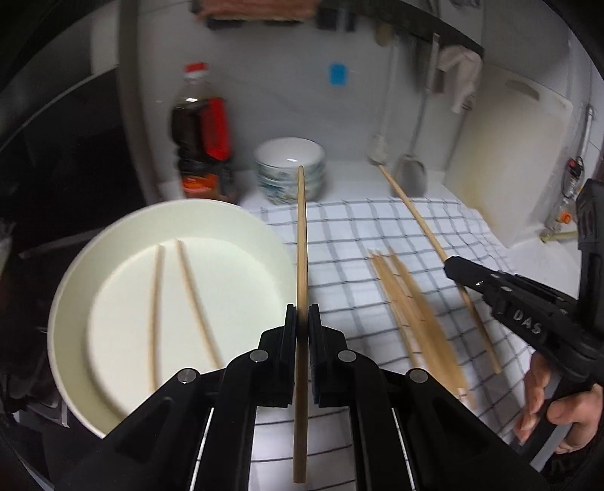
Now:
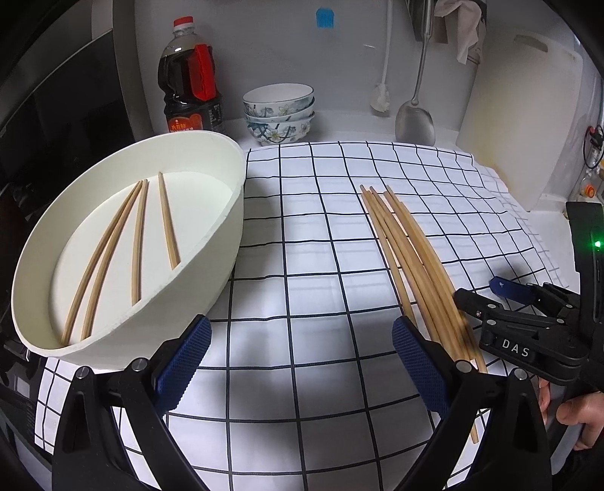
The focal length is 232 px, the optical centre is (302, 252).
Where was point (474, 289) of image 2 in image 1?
[461, 334]
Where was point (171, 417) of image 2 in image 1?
[251, 465]
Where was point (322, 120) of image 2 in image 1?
[324, 171]
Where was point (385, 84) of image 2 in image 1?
[383, 136]
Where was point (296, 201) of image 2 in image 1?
[316, 271]
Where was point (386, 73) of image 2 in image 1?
[385, 124]
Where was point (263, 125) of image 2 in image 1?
[278, 188]
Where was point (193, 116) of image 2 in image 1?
[208, 176]
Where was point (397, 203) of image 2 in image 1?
[399, 264]
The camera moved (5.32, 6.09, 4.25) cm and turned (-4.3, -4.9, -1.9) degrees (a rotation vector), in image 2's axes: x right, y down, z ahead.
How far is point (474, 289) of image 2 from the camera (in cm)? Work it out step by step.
Same point in image 1: (461, 334)
Lens distortion: too large to triangulate
Estimated depth ≈ 18.9 cm
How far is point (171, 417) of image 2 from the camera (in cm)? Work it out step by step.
Same point in image 1: (251, 465)
Lens distortion: too large to triangulate
Estimated depth ≈ 11.2 cm
